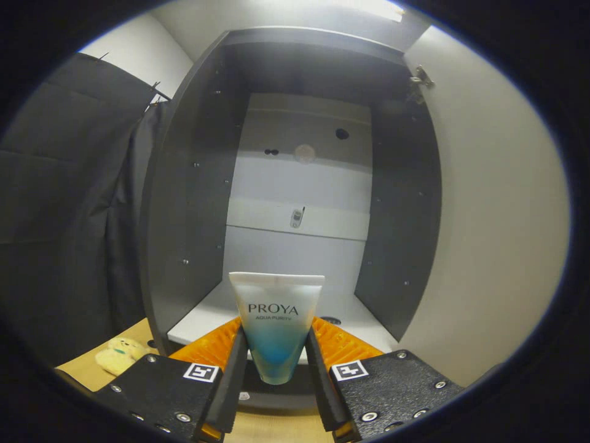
Relative to the camera, the tube located at (275, 320) sits at a depth of 4.0 inches.
Comparing point (144, 288) with point (311, 99), the object at greater depth is point (311, 99).
Point (165, 135) is at a depth of 6.7 inches.
Along the camera's viewing axis, point (409, 219) is 10.9 inches out.
The actual distance between the tube located at (275, 320) and point (165, 135) is close to 9.3 inches.
From where the picture was taken, point (276, 202) is about 18.2 inches away.
The image puts point (238, 130) at a depth of 16.8 inches.
The distance between the camera and point (285, 96) comes out to 17.5 inches.
